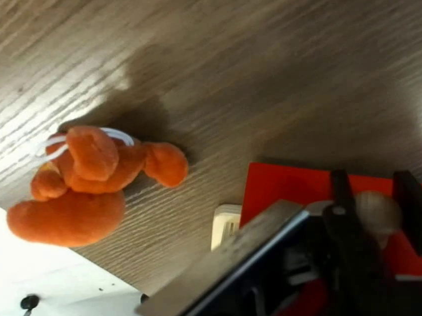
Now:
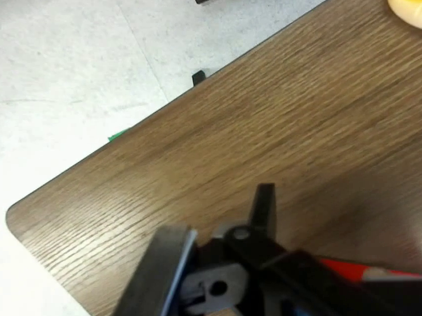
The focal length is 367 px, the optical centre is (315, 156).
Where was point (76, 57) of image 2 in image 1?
out of view
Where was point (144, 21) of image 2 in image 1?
out of view
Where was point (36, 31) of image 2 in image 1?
out of view
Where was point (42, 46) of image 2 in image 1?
out of view
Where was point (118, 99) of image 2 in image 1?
out of view
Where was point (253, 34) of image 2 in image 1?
out of view
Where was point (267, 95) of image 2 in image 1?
out of view
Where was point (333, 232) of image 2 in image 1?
[316, 80]
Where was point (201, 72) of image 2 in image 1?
out of view
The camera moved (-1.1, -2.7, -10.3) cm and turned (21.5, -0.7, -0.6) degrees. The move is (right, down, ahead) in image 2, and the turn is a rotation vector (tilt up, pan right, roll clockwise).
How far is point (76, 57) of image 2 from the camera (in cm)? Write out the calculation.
In image 1: out of view, so can't triangulate
Depth by eye ≈ 96.9 cm
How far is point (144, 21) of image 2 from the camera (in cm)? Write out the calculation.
In image 1: out of view, so can't triangulate
Depth by eye ≈ 93.9 cm
